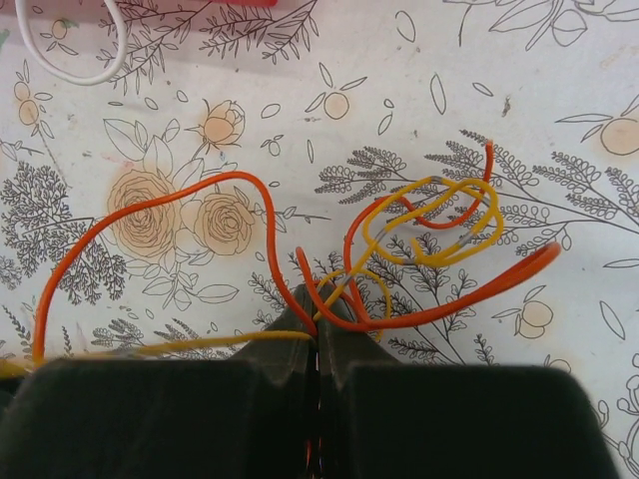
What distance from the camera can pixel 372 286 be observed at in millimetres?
146

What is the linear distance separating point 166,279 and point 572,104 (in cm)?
16.7

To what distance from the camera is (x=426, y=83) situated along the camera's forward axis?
129 millimetres

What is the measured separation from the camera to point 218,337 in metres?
0.17

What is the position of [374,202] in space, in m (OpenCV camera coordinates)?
(0.020, -0.015, 0.140)

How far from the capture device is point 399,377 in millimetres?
33

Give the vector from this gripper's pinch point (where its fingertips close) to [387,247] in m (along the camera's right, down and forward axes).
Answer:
(0.026, -0.018, -0.007)

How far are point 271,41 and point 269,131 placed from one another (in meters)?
0.03

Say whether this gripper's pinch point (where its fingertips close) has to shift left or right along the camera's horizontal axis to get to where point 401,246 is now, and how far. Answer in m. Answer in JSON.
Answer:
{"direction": "right", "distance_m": 0.031}

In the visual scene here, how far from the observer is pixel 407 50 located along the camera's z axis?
12.9 cm

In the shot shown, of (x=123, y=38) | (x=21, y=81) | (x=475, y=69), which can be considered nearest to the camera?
(x=475, y=69)

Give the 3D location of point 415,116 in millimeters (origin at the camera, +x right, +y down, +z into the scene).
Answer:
(32, -43, 132)

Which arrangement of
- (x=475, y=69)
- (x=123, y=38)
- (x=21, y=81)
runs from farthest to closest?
1. (x=21, y=81)
2. (x=123, y=38)
3. (x=475, y=69)

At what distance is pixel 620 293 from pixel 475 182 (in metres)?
0.06

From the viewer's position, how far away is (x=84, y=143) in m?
0.18

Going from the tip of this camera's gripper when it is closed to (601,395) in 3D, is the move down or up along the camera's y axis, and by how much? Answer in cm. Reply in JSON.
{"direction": "down", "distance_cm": 3.1}

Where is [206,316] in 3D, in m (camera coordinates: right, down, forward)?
(-0.050, 0.032, 0.172)

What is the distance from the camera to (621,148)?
0.12 m

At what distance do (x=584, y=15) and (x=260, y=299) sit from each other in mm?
144

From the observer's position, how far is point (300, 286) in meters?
0.14

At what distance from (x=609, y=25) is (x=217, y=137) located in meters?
0.13

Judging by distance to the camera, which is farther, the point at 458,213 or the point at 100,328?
the point at 100,328

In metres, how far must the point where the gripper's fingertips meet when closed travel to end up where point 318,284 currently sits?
0.004

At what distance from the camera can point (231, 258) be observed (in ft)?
0.54

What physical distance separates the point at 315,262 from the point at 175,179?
0.229 feet

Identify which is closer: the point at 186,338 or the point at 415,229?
the point at 415,229
